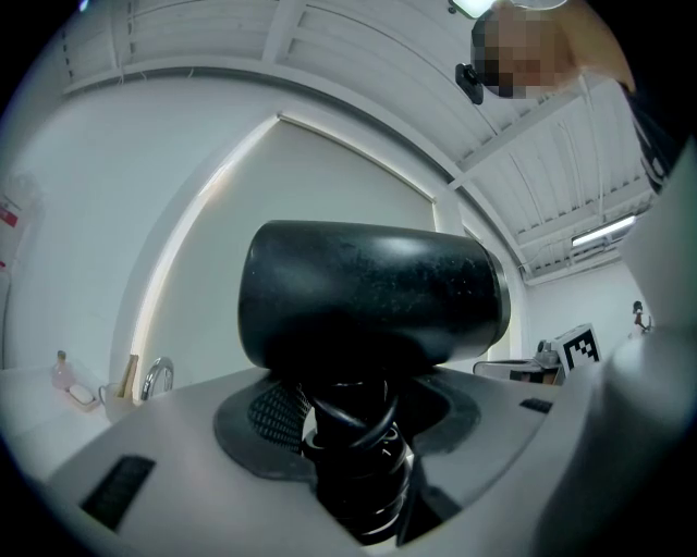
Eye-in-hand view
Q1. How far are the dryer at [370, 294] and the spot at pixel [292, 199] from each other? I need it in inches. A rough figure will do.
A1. Approx. 35 in.

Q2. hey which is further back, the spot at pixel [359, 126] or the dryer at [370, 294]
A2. The spot at pixel [359, 126].

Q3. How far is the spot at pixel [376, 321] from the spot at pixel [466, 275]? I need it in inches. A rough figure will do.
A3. Approx. 2 in.

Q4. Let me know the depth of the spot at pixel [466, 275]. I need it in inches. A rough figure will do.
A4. Approx. 3 in.

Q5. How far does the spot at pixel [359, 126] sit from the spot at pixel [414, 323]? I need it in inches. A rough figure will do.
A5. Approx. 61 in.

